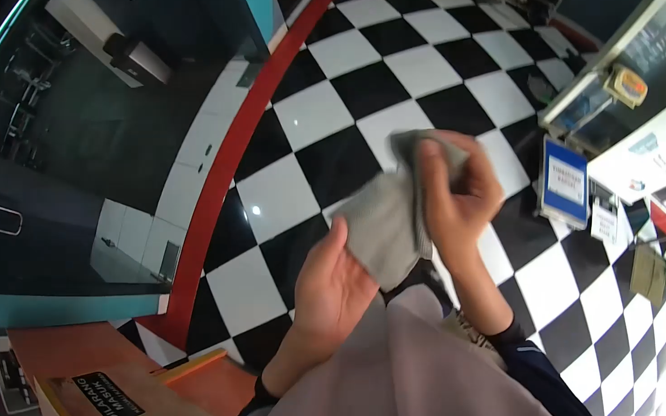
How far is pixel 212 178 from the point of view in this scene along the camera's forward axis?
5.280 ft

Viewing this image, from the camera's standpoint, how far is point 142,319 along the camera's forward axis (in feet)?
4.935

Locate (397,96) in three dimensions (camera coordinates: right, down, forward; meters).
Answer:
(0.372, -0.679, 1.551)

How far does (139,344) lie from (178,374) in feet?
3.420

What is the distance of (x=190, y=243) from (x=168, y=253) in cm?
21.2

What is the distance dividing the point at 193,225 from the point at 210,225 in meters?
0.131

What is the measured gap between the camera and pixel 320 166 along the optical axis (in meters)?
1.558

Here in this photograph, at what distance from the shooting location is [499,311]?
0.881 feet

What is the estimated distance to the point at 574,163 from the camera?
4.075ft

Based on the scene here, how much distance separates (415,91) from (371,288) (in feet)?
5.336

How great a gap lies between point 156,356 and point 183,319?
0.460 meters

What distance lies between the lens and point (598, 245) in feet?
3.795

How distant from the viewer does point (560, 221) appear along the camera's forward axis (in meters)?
1.216

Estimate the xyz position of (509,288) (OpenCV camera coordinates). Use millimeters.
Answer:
(866, 386, 1131)

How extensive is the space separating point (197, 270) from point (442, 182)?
5.287 feet

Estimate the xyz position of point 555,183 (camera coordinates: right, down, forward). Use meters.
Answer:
(1.252, -0.176, 1.211)

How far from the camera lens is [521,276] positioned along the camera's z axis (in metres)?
1.245

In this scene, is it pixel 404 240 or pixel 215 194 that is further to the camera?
pixel 215 194

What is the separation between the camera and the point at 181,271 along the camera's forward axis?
151.2 cm
